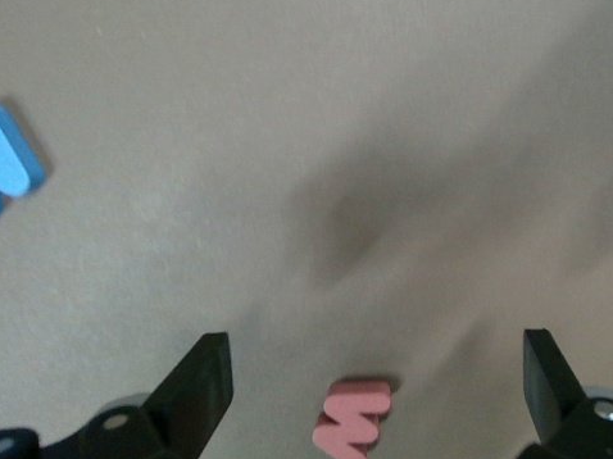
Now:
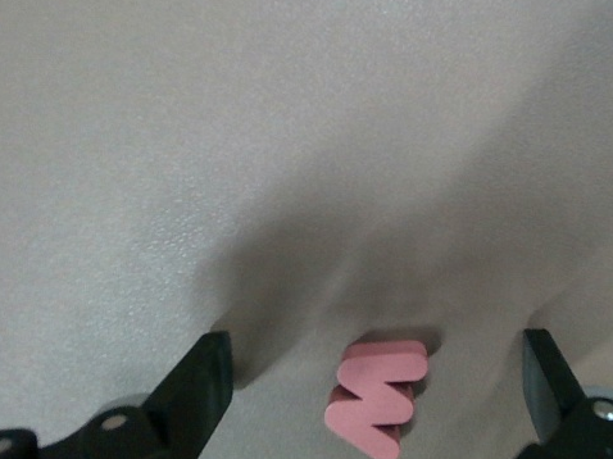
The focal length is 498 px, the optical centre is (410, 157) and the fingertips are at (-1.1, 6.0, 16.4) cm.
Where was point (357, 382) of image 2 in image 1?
[338, 412]
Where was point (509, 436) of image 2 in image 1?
[465, 455]
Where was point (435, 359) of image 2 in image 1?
[396, 397]
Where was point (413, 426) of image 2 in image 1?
[377, 445]
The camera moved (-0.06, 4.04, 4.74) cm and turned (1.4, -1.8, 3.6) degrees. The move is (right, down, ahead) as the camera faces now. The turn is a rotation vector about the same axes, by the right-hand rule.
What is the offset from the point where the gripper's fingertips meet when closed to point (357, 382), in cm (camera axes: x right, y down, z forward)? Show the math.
In image 1: (338, 412)
Lens distortion: small
Corrected for the turn = (338, 412) rotated by (-1.4, 1.8, -3.6) degrees = (370, 430)
Parallax in y = 430 − 382 = 48 px
Pixels from centre = 430 − 157 = 273 px
Depth = (focal length × move down − pixels from centre × move ahead) ÷ parallax = (498 × 4.04 − 273 × 4.74) ÷ 48 = (2011.92 − 1294.02) ÷ 48 = 717.9 ÷ 48 = 15.0 cm
Right of the camera = (x − centre x) × depth ÷ focal length = (357 − 410) × 15.0 ÷ 498 = -1.6 cm
Down from the camera = (y − centre y) × depth ÷ focal length = (382 − 157) × 15.0 ÷ 498 = 6.8 cm
Offset = (right, down, depth) − fingertips = (-1.6, 6.8, 15.0) − (-1.1, 6.0, 16.4) = (-0.5, 0.8, -1.4) cm
Would the fingertips close on that exact spot? yes
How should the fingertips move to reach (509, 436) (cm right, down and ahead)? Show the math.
In image 1: (465, 455)
Lens distortion: small
Corrected for the turn = (465, 455) rotated by (-1.4, 1.8, -3.6) degrees = (501, 469)
Parallax in y = 469 − 436 = 33 px
Pixels from centre = 469 − 157 = 312 px
Depth = (focal length × move down − pixels from centre × move ahead) ÷ parallax = (498 × 4.04 − 312 × 4.74) ÷ 33 = (2011.92 − 1478.88) ÷ 33 = 533.04 ÷ 33 = 16.2 cm
Right of the camera = (x − centre x) × depth ÷ focal length = (509 − 410) × 16.2 ÷ 498 = 3.2 cm
Down from the camera = (y − centre y) × depth ÷ focal length = (436 − 157) × 16.2 ÷ 498 = 9.1 cm
Offset = (right, down, depth) − fingertips = (3.2, 9.1, 16.2) − (-1.1, 6.0, 16.4) = (4.3, 3.1, -0.2) cm
Would the fingertips close on that exact spot? no
